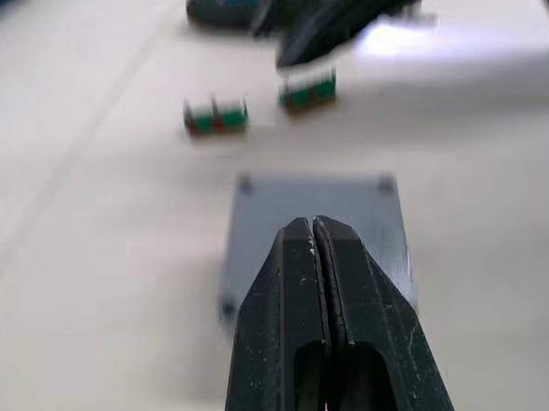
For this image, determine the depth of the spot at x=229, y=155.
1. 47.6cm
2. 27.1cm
2. 27.1cm

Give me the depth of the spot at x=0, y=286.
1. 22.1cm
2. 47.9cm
1. 22.1cm

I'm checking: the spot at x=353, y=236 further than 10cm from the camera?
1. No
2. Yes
1. No

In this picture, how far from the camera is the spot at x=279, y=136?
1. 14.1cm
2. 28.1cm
2. 28.1cm

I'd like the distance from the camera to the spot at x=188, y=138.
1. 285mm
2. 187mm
1. 285mm

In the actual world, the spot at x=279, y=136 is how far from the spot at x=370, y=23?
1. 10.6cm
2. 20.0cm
1. 10.6cm

